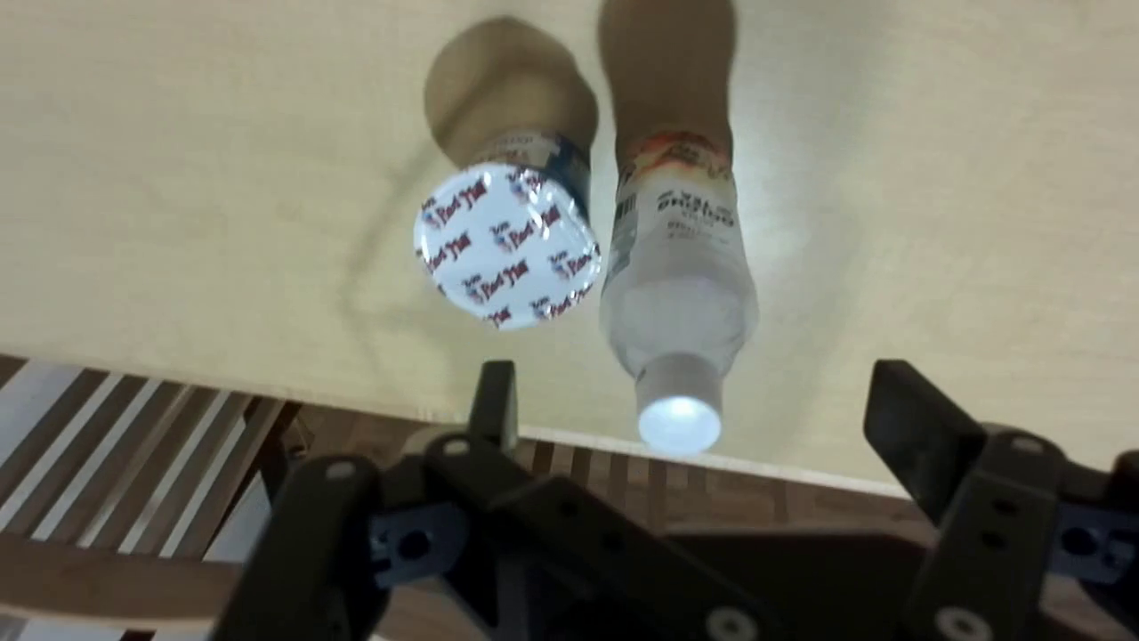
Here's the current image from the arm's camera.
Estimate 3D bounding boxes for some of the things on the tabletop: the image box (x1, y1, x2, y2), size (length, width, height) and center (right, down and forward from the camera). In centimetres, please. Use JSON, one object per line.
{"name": "clear plastic bottle", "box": [601, 132, 758, 456], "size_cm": [5.5, 4.5, 20.9], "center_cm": [4.9, -3.8, 30.1]}
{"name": "foil-lidded cup", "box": [413, 130, 602, 330], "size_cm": [9.1, 8.9, 8.6], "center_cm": [-2.8, -6.3, 37.2]}

